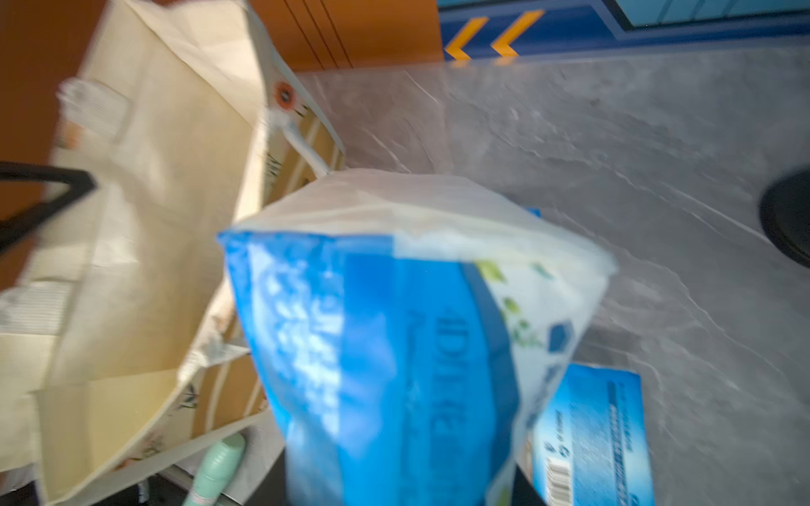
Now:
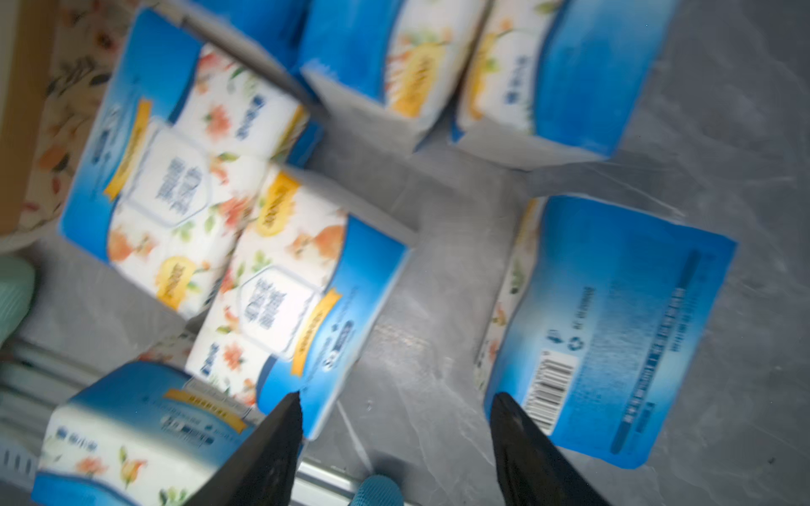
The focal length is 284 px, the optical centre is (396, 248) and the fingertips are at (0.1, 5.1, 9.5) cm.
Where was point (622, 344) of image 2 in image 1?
[593, 449]
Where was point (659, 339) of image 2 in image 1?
[616, 443]
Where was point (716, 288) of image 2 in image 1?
[637, 402]
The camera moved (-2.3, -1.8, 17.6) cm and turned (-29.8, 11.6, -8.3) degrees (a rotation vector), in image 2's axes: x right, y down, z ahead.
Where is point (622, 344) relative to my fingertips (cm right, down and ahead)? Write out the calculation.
Match in image 1: (593, 449)
Lens distortion: small
Corrected for the turn = (593, 449) rotated by (29.8, -11.6, 8.3) degrees = (477, 282)
Parallax in x = 477 - 622 = -145 px
Pixels from centre = 477 - 396 = 81 px
Depth = (focal length * move right - pixels from centre * move ahead) / parallax = (284 * (-2.3) - 81 * 17.6) / (-145) = (-653.2 - 1425.6) / (-145) = -2078.8 / (-145) = 14.3 cm
Right of the camera: about 11.4 cm
Down from the camera: about 4.5 cm
From the fingertips = (right, down, depth) - fingertips = (11.4, 4.5, 14.3) - (0.1, 5.1, 9.5) = (11.3, -0.6, 4.8) cm
Between the fingers? no
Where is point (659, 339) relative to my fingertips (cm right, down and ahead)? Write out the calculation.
Match in image 1: (616, 443)
Lens distortion: small
Corrected for the turn = (616, 443) rotated by (29.8, -11.6, 8.3) degrees = (494, 279)
Parallax in x = 494 - 659 = -165 px
Pixels from centre = 494 - 396 = 98 px
Depth = (focal length * move right - pixels from centre * move ahead) / parallax = (284 * (-2.3) - 98 * 17.6) / (-165) = (-653.2 - 1724.8) / (-165) = -2378 / (-165) = 14.4 cm
Right of the camera: about 13.4 cm
Down from the camera: about 4.3 cm
From the fingertips = (right, down, depth) - fingertips = (13.4, 4.3, 14.4) - (0.1, 5.1, 9.5) = (13.3, -0.8, 4.9) cm
Between the fingers? no
